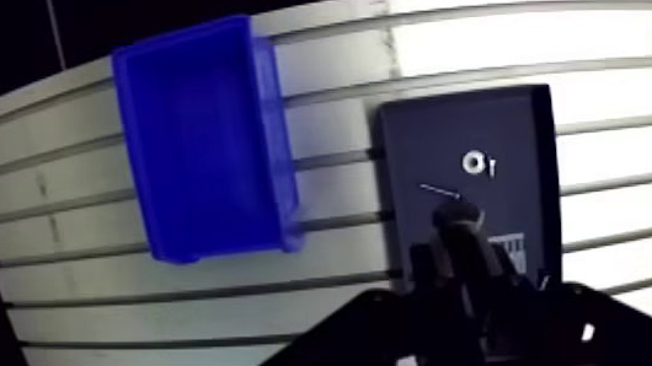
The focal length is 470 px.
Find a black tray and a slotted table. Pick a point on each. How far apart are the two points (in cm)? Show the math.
Black tray: at (523, 114), depth ≈ 34.6 cm
Slotted table: at (646, 101), depth ≈ 34.3 cm
Difference in the image plane ≈ 11.7 cm
Depth difference = 34.6 − 34.3 = 0.3 cm
Total distance = √(difference in the image plane² + depth difference²) = √(11.7² + 0.3²) = 11.7 cm
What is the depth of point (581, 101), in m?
0.35
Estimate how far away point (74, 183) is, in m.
0.37
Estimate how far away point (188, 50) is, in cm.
30.8
